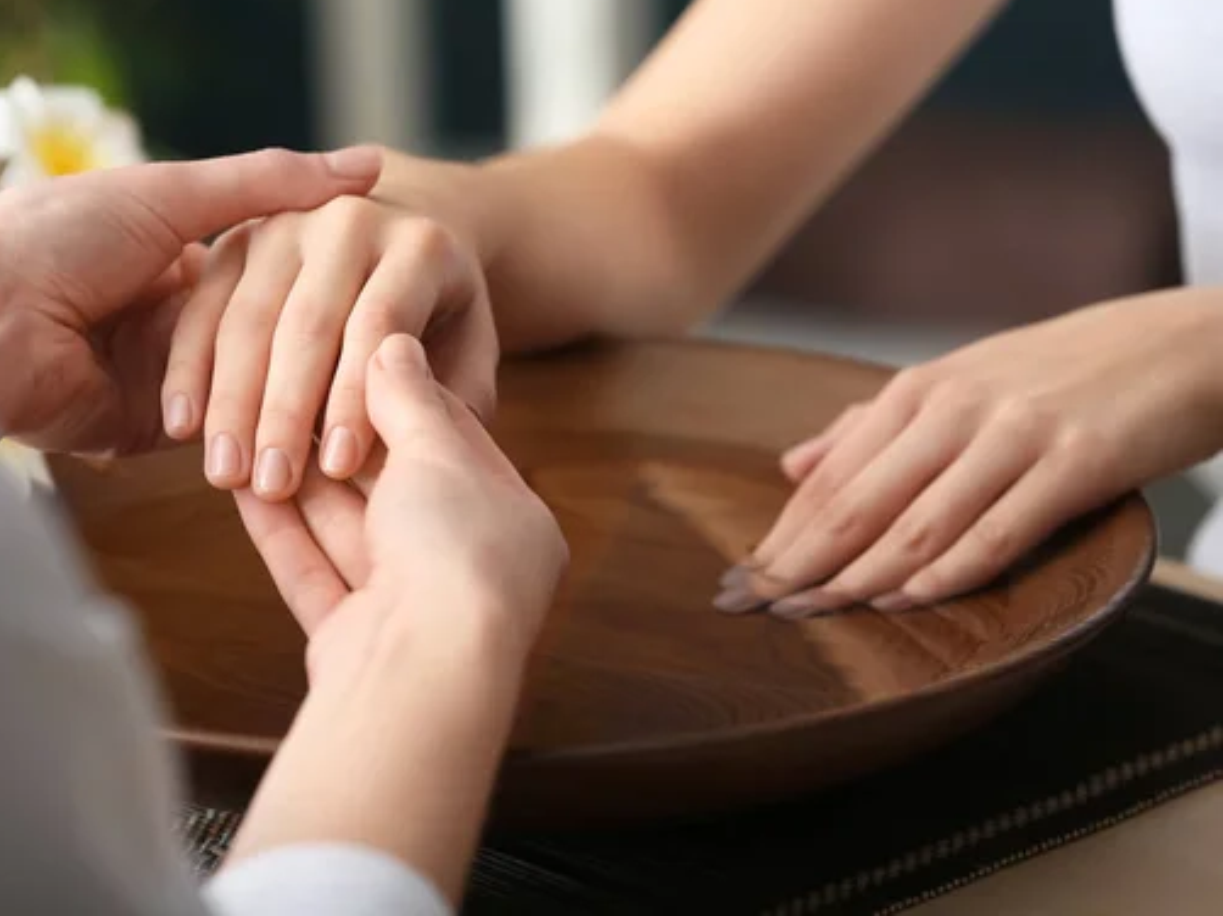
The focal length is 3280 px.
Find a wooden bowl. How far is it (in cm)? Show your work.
Pixel: (632, 595)
Opposite edges: (105, 585), (1119, 605)
Apparent size = sqrt((1119 - 105)^2 + (605 - 585)^2) = 1014 px
True size ≈ 35.0 cm
Distance = focal length * true size / apparent size = 3280 * 35.0 / 1014 = 113.2 cm
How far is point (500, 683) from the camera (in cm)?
90.9
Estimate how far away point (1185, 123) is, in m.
1.469
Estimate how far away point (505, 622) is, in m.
0.924
